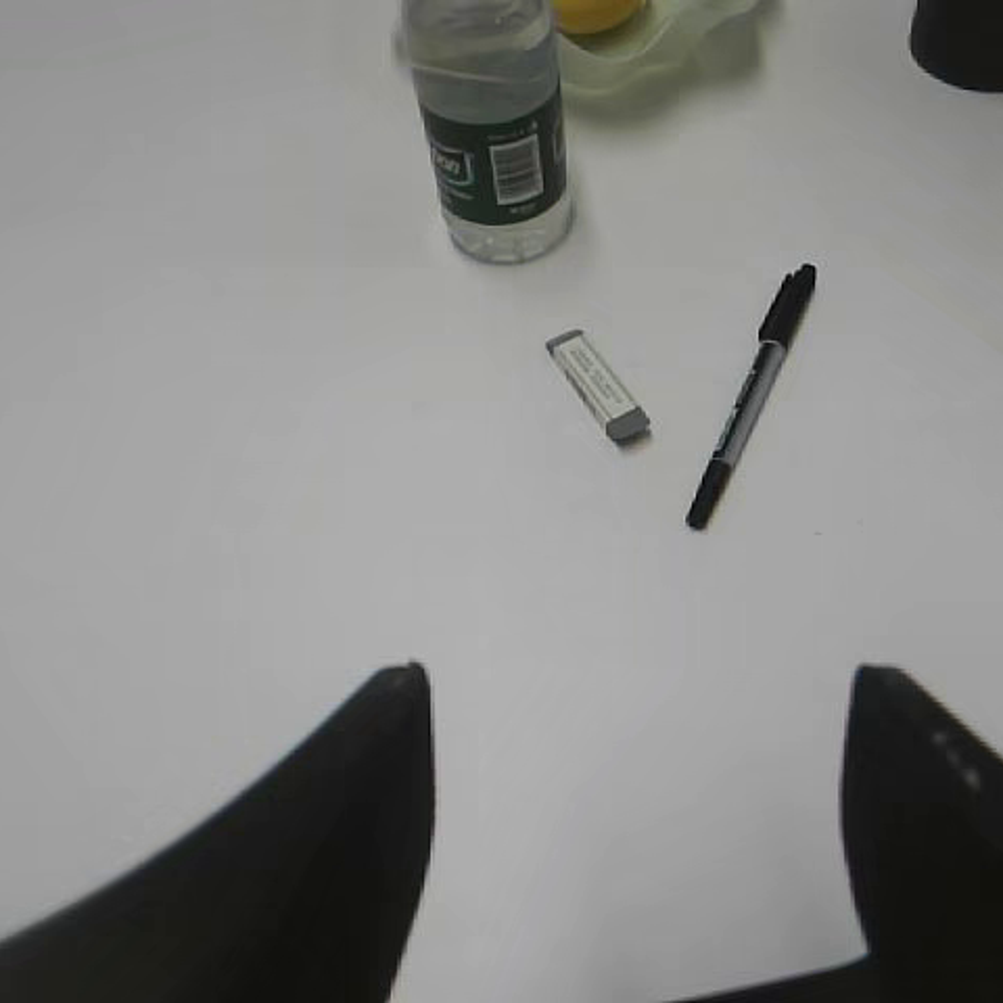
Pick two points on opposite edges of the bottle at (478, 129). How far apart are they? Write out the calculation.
Real size ≈ 5.4 cm
Edge pixels: (428, 134), (561, 121)
Apparent size = √((561 - 428)² + (134 - 121)²) = 134 px
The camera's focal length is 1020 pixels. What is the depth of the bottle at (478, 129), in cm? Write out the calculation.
Distance from the camera = focal length · real size / apparent size = 1020 · 5.4 / 134 = 41.1 cm
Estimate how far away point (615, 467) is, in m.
0.404
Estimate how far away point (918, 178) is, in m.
0.489
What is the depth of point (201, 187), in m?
0.503
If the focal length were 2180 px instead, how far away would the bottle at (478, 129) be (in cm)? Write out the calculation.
Distance from the camera = focal length · real size / apparent size = 2180 · 5.4 / 134 = 87.9 cm
